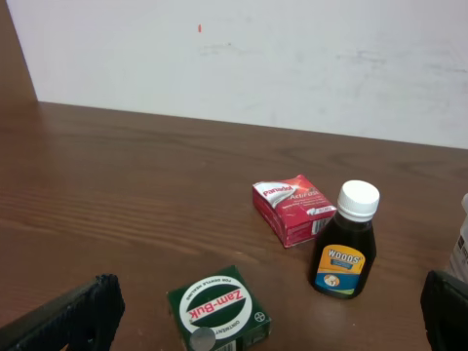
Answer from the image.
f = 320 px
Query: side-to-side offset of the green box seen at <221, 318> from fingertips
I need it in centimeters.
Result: left: 3.2 cm
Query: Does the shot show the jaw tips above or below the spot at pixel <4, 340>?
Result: above
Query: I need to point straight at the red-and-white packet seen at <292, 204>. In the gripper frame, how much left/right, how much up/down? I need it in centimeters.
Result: right: 3.0 cm, then down: 11.0 cm
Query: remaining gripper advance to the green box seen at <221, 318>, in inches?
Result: about 3.8 in
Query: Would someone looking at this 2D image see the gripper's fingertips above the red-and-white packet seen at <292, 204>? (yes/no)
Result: no
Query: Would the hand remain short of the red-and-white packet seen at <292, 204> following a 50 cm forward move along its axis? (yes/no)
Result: no
